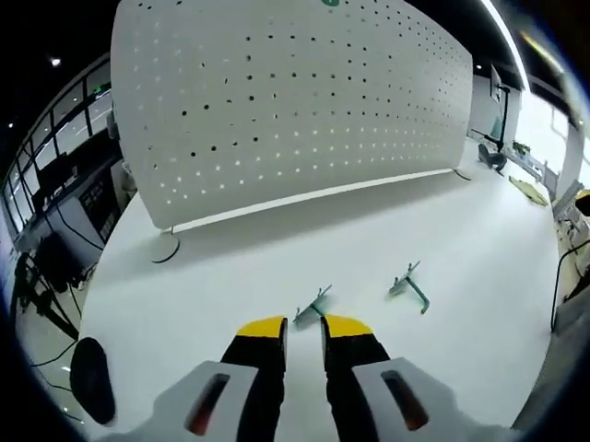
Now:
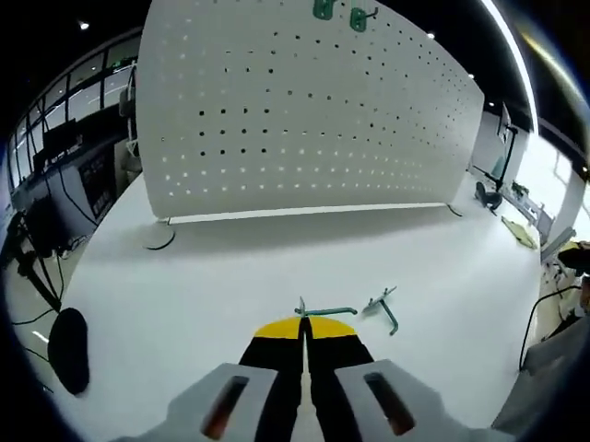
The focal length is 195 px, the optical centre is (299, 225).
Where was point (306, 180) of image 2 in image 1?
[306, 163]
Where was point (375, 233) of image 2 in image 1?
[387, 208]
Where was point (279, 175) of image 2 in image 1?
[277, 162]
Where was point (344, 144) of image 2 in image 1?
[339, 120]
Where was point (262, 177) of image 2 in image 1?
[259, 167]
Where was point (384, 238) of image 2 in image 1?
[398, 211]
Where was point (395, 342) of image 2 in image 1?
[428, 320]
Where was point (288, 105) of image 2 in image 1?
[273, 89]
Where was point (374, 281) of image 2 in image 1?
[395, 257]
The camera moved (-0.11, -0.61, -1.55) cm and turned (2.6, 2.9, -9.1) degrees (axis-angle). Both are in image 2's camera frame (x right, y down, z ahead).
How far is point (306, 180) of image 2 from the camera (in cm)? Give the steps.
Match in image 1: (306, 163)
Lens distortion: small
With the camera's turn undone = (306, 163) rotated by (-2.6, -2.9, 9.1) degrees = (305, 174)
Shift in y = 174 - 180 = -6 px, too small to triangulate
Estimated depth ≈ 27.7 cm
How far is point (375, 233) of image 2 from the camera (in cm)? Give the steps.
Match in image 1: (387, 208)
Lens distortion: too large to triangulate
Estimated depth ≈ 29.3 cm
